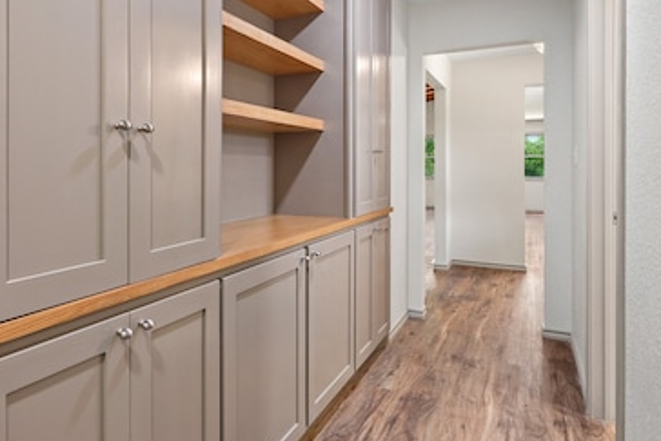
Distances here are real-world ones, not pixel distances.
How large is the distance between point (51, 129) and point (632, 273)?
154 centimetres

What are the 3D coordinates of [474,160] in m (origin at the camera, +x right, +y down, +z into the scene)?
(1.64, -0.73, 5.57)

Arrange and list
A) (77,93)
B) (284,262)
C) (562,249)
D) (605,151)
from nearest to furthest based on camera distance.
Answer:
(77,93) < (284,262) < (605,151) < (562,249)

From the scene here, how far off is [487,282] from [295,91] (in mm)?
3253

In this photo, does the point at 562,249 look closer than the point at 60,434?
No

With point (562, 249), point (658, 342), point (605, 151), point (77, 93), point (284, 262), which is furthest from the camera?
point (562, 249)

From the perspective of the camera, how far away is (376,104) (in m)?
2.74

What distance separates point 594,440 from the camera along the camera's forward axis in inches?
88.7

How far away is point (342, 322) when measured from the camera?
2.40m

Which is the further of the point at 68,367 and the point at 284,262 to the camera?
the point at 284,262

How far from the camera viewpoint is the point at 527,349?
3.23m

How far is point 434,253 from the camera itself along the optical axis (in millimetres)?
5551

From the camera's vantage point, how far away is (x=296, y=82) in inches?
95.8

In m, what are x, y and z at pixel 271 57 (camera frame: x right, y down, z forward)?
(-0.28, -0.76, 2.08)

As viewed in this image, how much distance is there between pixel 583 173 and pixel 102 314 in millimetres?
2488

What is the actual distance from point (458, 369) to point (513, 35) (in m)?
2.31

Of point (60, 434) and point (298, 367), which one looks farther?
point (298, 367)

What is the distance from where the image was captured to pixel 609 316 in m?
2.36

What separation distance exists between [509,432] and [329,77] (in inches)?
72.6

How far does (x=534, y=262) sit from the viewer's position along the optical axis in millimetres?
5771

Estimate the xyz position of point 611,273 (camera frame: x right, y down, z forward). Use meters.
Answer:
(1.28, 0.22, 2.33)

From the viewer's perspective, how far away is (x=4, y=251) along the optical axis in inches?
31.8

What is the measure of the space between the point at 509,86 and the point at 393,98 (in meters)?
2.63
